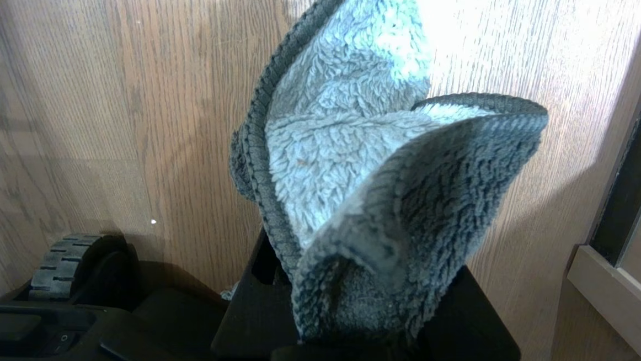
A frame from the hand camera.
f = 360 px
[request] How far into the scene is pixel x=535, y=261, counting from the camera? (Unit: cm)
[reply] Its depth is about 60.2 cm.
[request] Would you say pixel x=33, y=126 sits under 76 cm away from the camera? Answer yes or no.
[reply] yes
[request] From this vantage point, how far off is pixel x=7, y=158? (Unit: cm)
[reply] About 50.8 cm.
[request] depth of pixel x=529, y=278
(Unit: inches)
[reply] Approximately 24.0 in.
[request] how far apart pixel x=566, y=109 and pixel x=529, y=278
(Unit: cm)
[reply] Around 28.9 cm, point to point.
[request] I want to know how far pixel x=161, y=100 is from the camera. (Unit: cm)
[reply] Roughly 46.8 cm.
